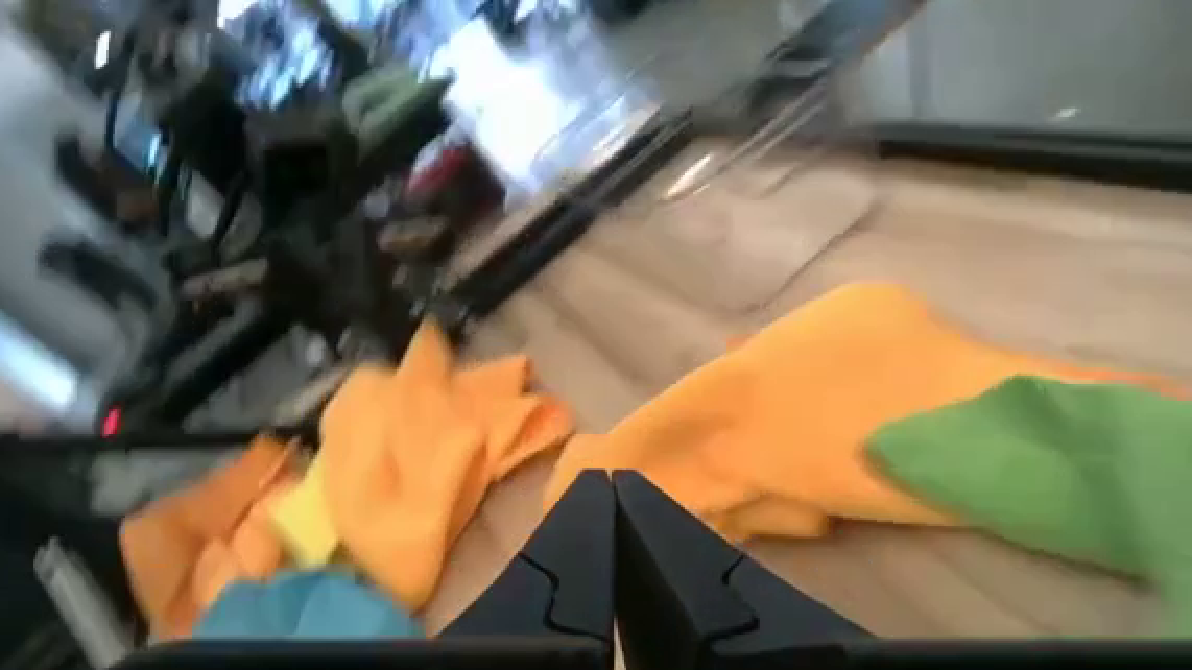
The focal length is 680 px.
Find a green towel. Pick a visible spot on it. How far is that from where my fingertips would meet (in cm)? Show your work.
Where the fingertips would meet: pixel (623, 494), depth ≈ 10.9 cm
Green towel: pixel (1071, 466), depth ≈ 25.9 cm
Forward = object depth - fingertip depth = 25.9 - 10.9 = 15.0 cm
Right of the fingertips ≈ 18.8 cm
Down from the fingertips ≈ 1.5 cm
Total distance = sqrt(forward^2 + right^2 + down^2) = sqrt(15.0^2 + 18.8^2 + 1.5^2) = 24.1 cm
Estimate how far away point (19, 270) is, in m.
3.682
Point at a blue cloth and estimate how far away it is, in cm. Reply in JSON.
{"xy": [312, 604], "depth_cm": 42.2}
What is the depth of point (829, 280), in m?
0.452
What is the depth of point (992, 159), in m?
0.439
